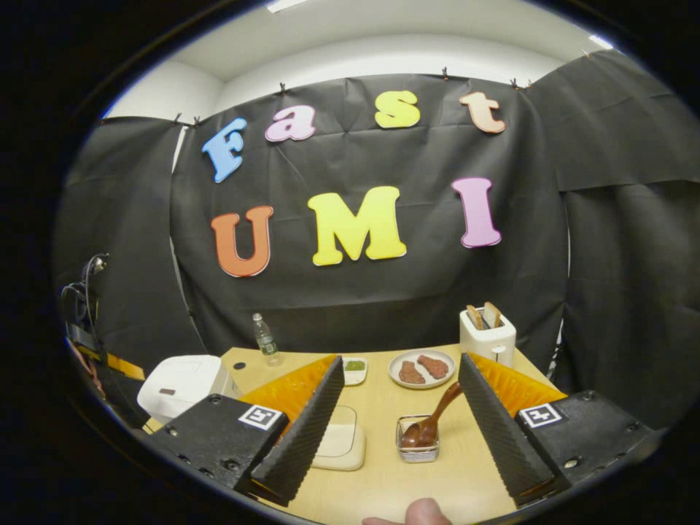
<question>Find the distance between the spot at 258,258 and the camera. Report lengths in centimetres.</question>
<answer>94.2 cm</answer>
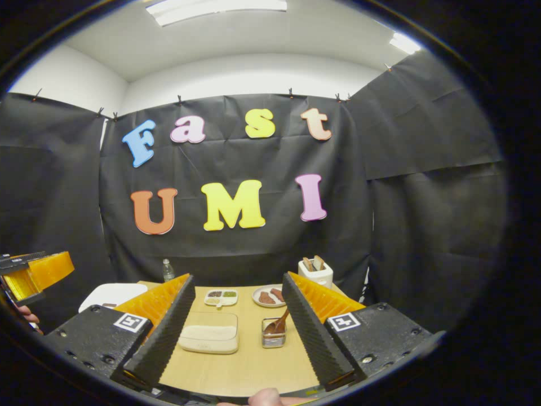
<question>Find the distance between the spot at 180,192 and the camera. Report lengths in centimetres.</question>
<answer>99.1 cm</answer>
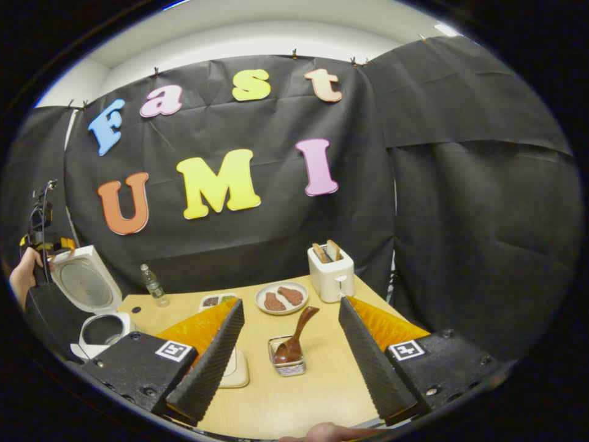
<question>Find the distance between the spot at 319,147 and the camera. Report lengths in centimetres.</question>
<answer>91.7 cm</answer>
